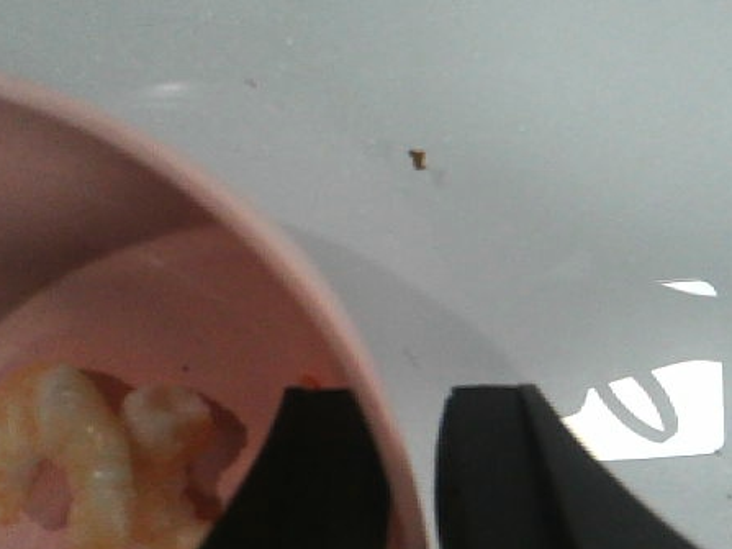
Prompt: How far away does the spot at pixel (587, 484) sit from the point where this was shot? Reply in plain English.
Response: 85 millimeters from the camera.

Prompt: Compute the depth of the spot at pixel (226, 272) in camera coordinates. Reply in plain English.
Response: Its depth is about 158 millimeters.

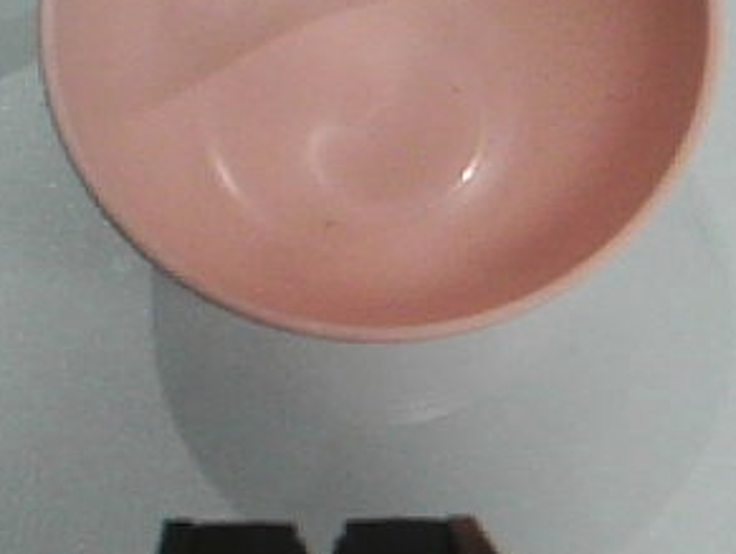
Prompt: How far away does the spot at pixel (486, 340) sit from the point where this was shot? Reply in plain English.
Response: 291 millimeters from the camera.

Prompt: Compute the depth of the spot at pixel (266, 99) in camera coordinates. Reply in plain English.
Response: Its depth is about 286 millimeters.

